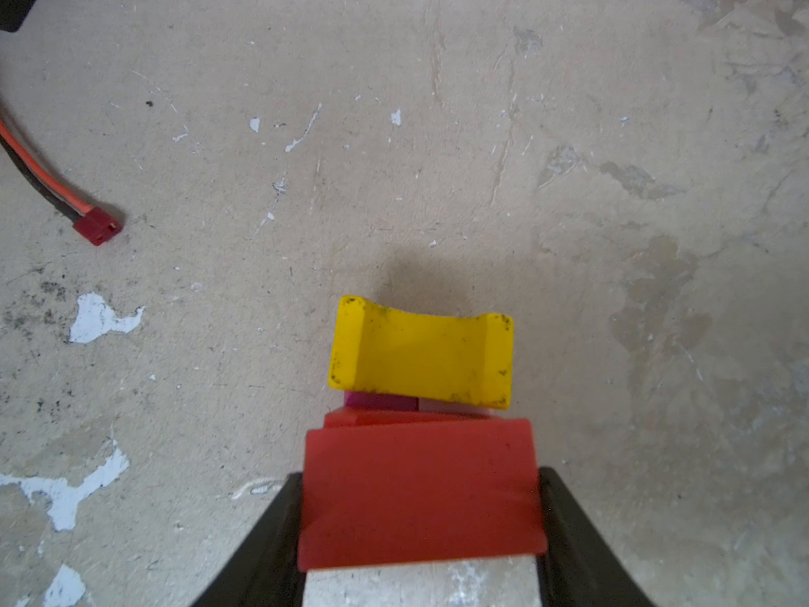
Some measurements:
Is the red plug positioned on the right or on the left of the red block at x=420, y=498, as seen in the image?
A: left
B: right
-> A
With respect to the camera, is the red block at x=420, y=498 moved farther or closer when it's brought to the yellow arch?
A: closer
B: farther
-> B
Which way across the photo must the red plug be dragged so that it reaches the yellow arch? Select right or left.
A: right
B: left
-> A
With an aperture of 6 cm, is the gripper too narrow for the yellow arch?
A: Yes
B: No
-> B
